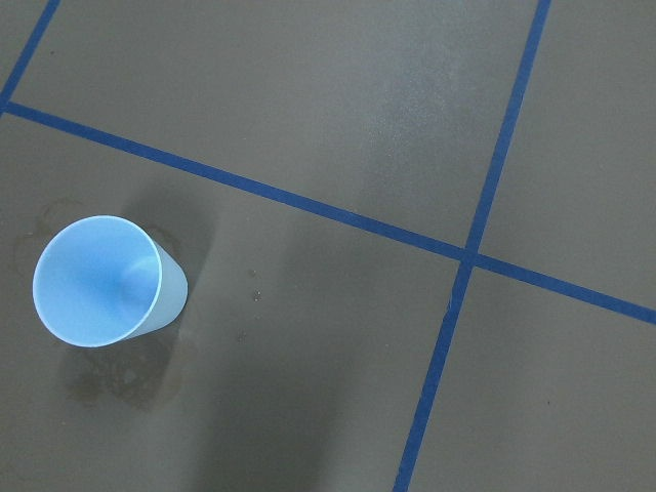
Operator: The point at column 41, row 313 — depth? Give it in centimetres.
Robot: The distance between the lens and the point at column 41, row 313 is 27.9cm.
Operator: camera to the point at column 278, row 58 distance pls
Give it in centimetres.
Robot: The distance from the camera to the point at column 278, row 58 is 38.9cm.
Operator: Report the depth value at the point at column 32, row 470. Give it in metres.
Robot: Measured from the camera, the point at column 32, row 470 is 0.336m away.
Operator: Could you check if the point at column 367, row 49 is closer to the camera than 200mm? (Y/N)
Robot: N
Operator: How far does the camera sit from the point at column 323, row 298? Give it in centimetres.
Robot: The z-distance from the camera to the point at column 323, row 298 is 35.5cm.
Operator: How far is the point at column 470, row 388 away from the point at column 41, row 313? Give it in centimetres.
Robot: Going straight from the point at column 470, row 388 to the point at column 41, row 313 covers 28.7cm.
